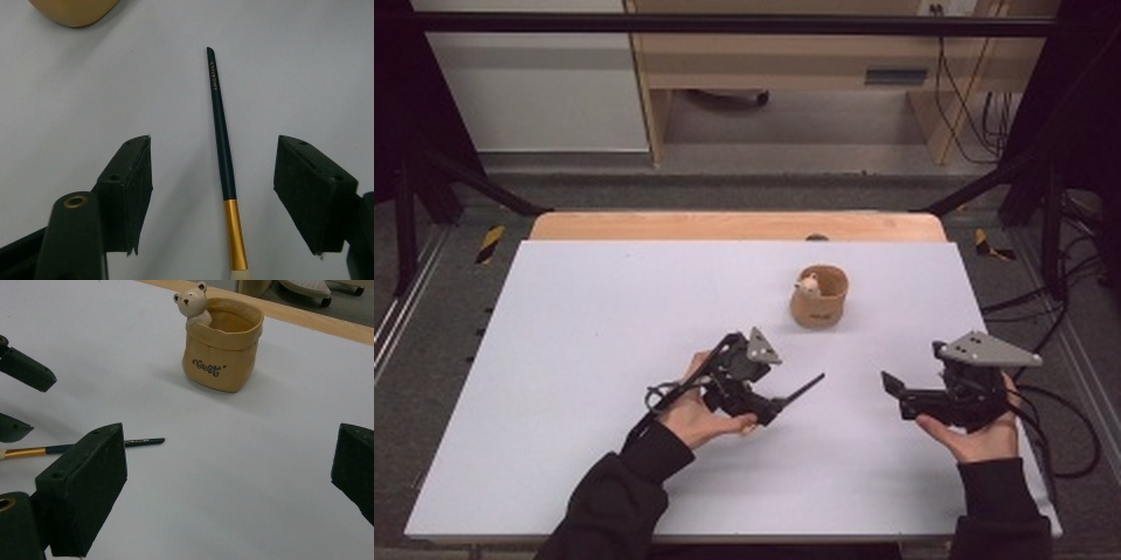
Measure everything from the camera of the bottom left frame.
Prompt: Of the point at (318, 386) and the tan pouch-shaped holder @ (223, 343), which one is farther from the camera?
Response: The point at (318, 386).

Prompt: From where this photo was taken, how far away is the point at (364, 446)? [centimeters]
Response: Approx. 7.8 centimeters.

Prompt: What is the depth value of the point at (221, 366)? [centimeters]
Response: Approx. 25.6 centimeters.

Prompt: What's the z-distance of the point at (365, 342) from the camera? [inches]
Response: Approx. 14.8 inches.

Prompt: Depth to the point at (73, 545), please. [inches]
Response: Approx. 2.7 inches.

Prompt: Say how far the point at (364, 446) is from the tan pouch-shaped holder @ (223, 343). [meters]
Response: Approx. 0.179 meters.

